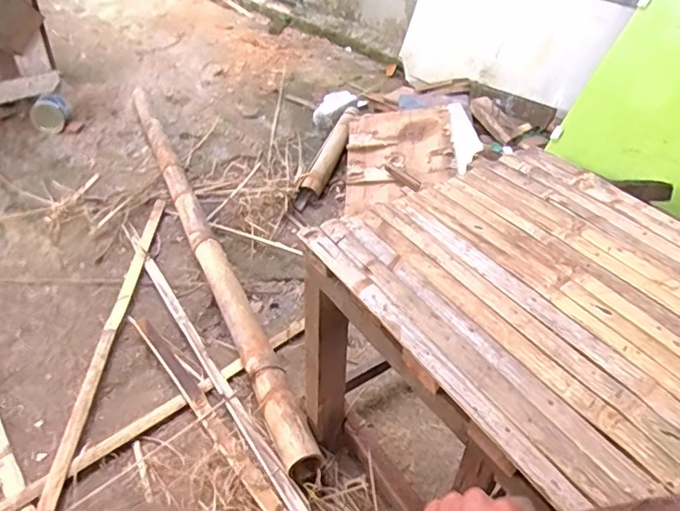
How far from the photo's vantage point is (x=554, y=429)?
19.40 inches

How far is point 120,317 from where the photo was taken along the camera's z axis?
3.845 ft

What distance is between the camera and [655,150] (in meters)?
1.385

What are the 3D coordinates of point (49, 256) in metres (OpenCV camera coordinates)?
(-0.722, 0.003, 1.339)

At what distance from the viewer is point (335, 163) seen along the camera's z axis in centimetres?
166.8

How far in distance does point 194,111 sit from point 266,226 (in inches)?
33.56

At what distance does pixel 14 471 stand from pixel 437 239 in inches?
31.95

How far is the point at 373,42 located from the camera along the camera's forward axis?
97.10 inches

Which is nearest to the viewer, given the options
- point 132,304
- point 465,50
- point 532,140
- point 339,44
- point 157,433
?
point 157,433

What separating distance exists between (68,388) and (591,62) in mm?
1717

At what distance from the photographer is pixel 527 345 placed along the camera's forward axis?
1.860 ft

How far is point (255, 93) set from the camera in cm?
213.7

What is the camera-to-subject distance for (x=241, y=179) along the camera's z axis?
161.9 centimetres

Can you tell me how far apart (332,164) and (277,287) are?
1.719ft

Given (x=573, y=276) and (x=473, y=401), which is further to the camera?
(x=573, y=276)

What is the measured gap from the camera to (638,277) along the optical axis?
65.7cm

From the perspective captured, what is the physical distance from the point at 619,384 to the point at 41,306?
1.193 meters

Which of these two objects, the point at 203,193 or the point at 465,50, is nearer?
the point at 203,193

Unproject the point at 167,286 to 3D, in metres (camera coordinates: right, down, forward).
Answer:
(-0.405, 0.073, 1.260)

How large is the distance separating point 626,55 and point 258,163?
3.602 ft

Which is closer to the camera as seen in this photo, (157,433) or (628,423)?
(628,423)

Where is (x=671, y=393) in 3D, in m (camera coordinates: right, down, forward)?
(0.325, 0.135, 0.528)

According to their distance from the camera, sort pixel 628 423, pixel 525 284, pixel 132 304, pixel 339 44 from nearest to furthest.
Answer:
pixel 628 423 < pixel 525 284 < pixel 132 304 < pixel 339 44
